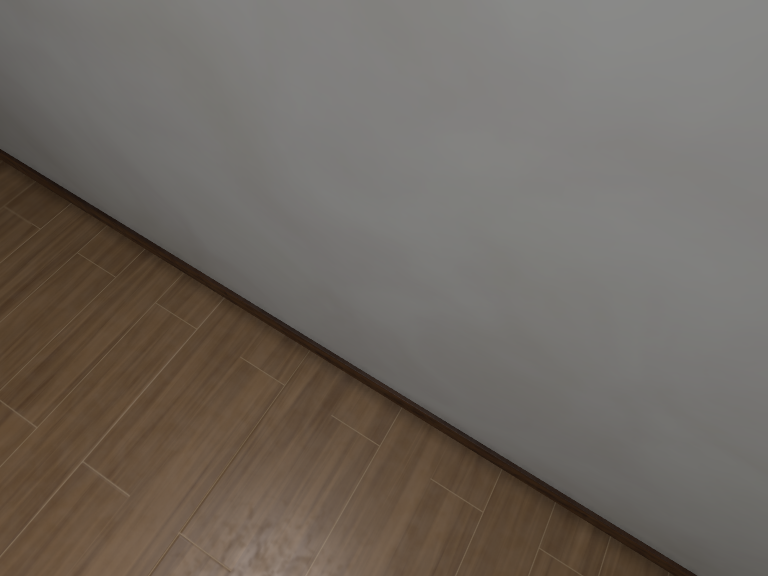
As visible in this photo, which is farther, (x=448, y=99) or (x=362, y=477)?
(x=362, y=477)

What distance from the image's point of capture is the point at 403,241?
0.659m

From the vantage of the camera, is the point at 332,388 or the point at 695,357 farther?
the point at 332,388

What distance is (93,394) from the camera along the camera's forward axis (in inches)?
50.85

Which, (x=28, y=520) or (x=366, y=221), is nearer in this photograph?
(x=366, y=221)

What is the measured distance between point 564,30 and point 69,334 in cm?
152.5

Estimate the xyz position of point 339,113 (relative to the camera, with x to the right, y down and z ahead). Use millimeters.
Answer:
(-51, -199, 520)

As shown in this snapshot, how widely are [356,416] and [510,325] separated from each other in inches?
30.19

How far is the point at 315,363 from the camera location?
1.386 m

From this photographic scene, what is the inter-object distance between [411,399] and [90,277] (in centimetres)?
108.4

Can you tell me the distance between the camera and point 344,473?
4.117 ft

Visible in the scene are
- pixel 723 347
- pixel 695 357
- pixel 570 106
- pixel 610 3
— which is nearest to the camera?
pixel 610 3

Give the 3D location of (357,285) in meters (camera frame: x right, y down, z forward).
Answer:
(-0.050, -0.005, 0.865)

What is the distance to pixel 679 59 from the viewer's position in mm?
304

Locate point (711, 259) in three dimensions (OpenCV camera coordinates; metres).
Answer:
(0.296, -0.026, 0.410)

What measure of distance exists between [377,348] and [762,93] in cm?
87.8

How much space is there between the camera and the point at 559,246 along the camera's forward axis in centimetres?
49.9

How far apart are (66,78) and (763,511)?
1.395 metres

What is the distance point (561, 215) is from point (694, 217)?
0.114 m

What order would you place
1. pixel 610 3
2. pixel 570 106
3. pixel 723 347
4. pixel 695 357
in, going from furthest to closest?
1. pixel 695 357
2. pixel 723 347
3. pixel 570 106
4. pixel 610 3

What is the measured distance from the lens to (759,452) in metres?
0.600

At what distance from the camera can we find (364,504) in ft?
4.018

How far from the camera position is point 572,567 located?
1.199 m
